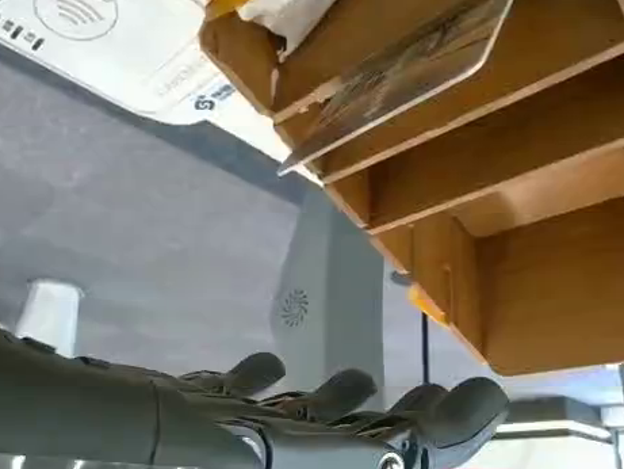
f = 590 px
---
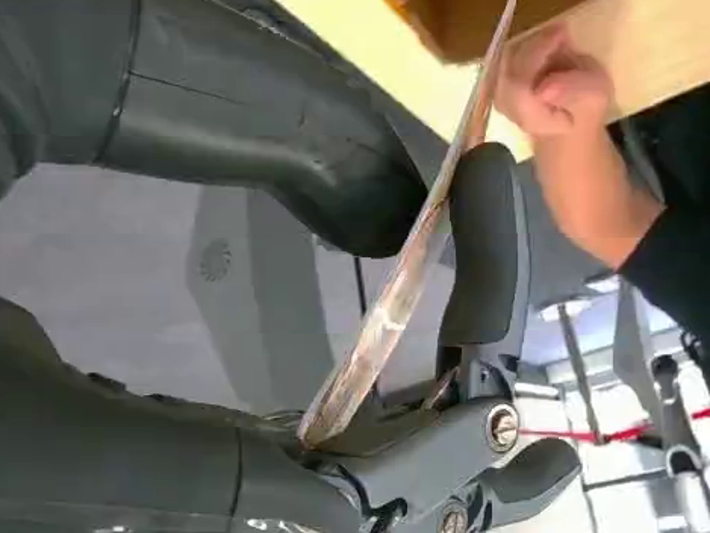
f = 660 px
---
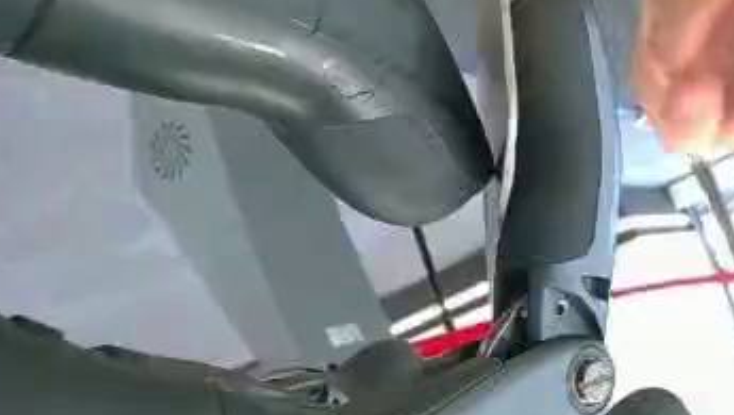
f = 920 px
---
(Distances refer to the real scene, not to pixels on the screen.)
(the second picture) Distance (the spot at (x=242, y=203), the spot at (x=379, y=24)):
97.7 centimeters
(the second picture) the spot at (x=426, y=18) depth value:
29.0 centimeters
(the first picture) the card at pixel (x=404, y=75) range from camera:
13.4 centimeters
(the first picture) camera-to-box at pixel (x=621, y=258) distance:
21.5 centimeters
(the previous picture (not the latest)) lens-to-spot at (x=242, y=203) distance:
141.2 centimeters
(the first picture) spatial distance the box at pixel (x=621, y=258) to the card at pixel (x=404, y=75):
13.2 centimeters
